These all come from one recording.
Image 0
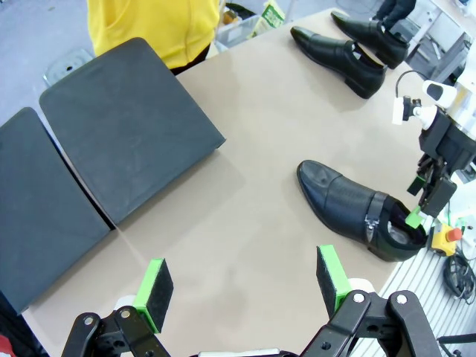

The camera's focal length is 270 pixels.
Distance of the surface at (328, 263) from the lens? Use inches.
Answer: Approx. 4.8 inches.
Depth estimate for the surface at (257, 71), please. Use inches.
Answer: Approx. 22.7 inches.
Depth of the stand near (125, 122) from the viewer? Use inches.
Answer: Approx. 14.8 inches.
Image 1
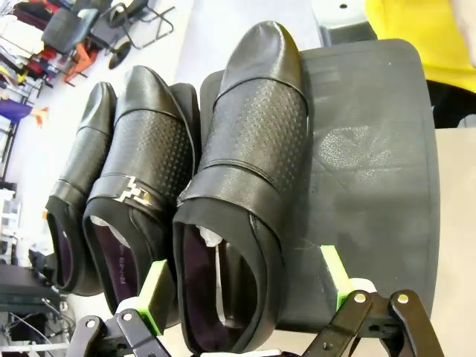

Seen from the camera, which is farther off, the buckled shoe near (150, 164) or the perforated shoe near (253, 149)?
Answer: The buckled shoe.
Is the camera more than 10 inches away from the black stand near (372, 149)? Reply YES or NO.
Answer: NO.
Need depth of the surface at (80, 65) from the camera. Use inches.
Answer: Approx. 113.4 inches.
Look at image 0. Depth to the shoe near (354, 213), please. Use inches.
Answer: Approx. 16.7 inches.
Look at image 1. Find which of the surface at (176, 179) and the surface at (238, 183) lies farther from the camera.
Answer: The surface at (176, 179).
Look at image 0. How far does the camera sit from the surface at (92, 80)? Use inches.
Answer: Approx. 14.4 inches.
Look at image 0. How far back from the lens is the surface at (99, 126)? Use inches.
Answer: Approx. 14.2 inches.
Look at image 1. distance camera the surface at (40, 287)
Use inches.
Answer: Approx. 70.2 inches.
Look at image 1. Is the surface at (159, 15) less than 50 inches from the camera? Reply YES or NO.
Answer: NO.
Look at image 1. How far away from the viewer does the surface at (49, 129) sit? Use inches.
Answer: Approx. 118.9 inches.
